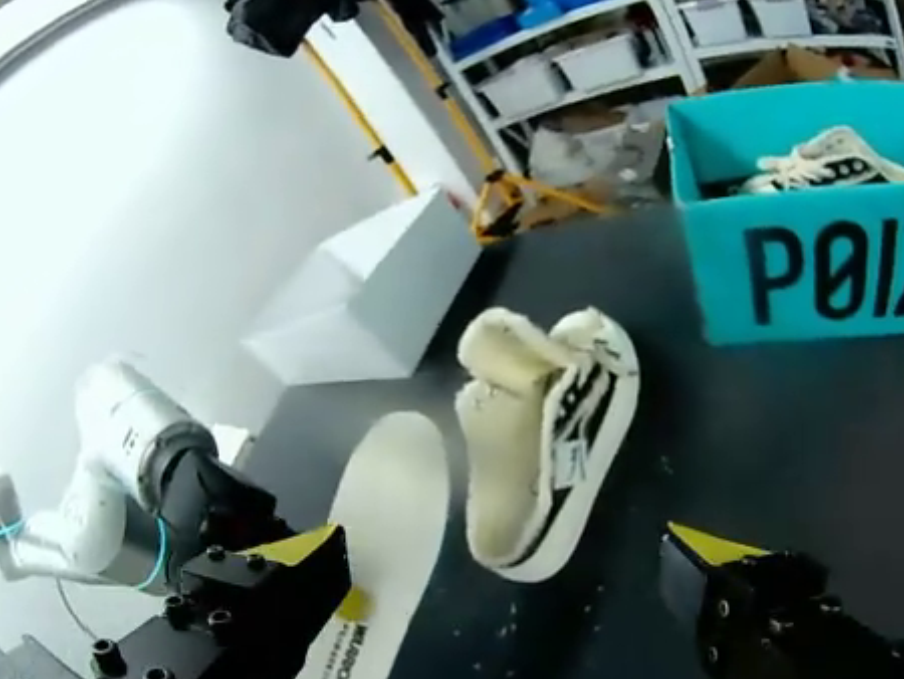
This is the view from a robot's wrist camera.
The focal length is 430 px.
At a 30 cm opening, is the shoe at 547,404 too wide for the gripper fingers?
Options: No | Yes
No
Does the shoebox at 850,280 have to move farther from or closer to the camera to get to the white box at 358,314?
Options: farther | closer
farther
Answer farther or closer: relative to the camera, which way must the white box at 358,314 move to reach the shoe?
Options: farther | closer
closer
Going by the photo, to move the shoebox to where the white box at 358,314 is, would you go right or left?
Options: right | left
left
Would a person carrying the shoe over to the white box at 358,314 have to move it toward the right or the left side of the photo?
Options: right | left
left
